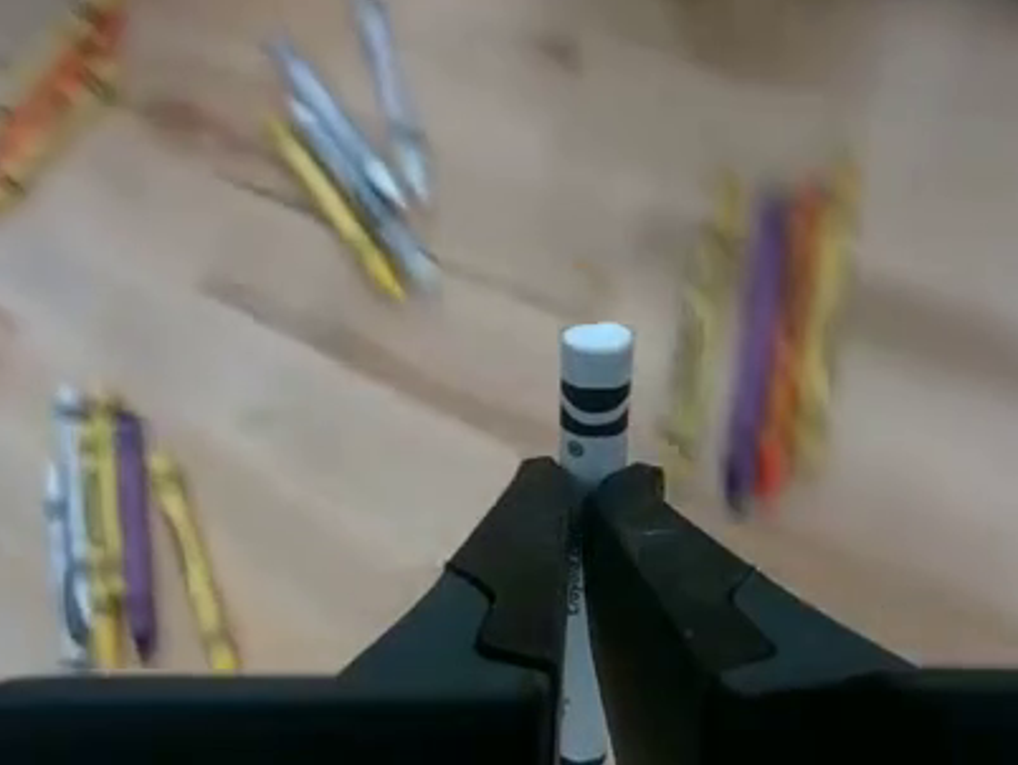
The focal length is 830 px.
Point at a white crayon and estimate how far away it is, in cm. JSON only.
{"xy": [598, 345], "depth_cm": 9.9}
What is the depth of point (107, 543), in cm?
30.7
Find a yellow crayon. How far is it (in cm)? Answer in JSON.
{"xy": [322, 188], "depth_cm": 29.5}
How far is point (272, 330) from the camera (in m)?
0.301
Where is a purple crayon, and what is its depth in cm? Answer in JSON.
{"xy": [130, 429], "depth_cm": 31.4}
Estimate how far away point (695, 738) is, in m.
0.065
